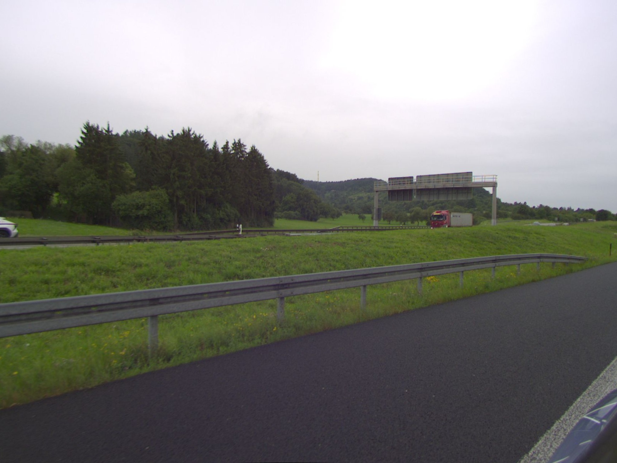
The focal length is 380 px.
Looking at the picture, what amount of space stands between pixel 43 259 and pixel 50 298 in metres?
2.43

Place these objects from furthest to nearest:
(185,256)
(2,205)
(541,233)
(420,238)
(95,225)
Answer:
(2,205), (95,225), (541,233), (420,238), (185,256)

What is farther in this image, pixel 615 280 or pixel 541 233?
pixel 541 233

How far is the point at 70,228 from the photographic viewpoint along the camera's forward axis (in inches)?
1824

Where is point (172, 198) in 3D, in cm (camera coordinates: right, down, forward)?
(-2087, -490, 5766)

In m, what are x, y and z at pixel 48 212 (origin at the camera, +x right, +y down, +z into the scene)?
(-47.25, -3.38, 66.93)

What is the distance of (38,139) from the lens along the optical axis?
2738 inches

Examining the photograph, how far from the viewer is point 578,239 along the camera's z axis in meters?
35.1

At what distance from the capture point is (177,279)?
27.6 ft

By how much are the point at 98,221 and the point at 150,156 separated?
1452 centimetres

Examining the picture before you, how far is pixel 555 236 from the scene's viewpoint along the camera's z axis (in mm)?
34440

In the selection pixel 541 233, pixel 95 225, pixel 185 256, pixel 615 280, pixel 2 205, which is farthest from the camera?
pixel 2 205

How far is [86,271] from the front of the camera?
8.05 meters

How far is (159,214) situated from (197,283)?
51747 millimetres

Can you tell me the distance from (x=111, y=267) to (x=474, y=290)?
8.41 meters

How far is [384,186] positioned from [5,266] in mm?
63490

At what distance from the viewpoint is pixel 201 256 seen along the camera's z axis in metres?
10.8

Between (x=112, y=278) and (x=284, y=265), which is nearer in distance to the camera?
(x=112, y=278)

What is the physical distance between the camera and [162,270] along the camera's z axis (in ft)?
28.7

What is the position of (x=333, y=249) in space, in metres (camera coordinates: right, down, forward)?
(0.89, 0.62, 14.05)

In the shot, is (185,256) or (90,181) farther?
(90,181)

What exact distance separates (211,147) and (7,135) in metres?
35.7

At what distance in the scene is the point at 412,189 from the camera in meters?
65.7
